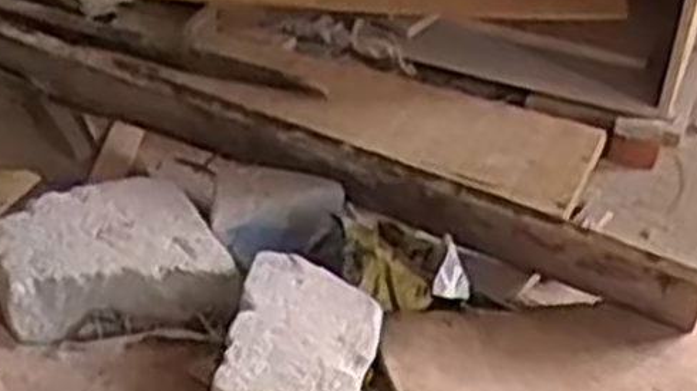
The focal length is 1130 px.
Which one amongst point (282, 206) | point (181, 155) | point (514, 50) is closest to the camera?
point (282, 206)

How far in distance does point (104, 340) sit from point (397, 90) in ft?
1.73

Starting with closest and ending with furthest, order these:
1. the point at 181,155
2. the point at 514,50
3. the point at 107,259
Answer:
the point at 107,259, the point at 181,155, the point at 514,50

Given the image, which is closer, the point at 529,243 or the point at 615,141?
the point at 529,243

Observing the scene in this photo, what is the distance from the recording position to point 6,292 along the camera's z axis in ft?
3.28

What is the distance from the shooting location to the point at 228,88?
1.37 m

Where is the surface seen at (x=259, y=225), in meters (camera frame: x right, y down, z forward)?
(-0.086, 0.029, 1.099)

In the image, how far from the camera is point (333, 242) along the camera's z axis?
3.548ft

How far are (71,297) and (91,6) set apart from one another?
0.59m

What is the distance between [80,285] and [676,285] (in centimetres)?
52.7

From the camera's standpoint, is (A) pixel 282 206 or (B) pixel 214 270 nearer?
(B) pixel 214 270

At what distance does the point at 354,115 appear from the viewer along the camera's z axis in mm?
1334

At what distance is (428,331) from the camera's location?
101.3 cm

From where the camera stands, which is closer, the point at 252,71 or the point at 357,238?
the point at 357,238

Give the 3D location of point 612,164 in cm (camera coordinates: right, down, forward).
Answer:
(31.6, -3.7, 137.0)

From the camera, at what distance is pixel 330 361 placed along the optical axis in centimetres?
90.6

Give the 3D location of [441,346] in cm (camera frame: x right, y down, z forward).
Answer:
(8.2, 13.3, 99.9)

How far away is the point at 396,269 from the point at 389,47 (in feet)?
1.72

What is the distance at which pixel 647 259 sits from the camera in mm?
990

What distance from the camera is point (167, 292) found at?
3.304 ft

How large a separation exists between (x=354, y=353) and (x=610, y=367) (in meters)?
0.26

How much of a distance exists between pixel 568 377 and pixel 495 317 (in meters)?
0.09

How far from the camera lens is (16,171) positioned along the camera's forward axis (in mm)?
1230
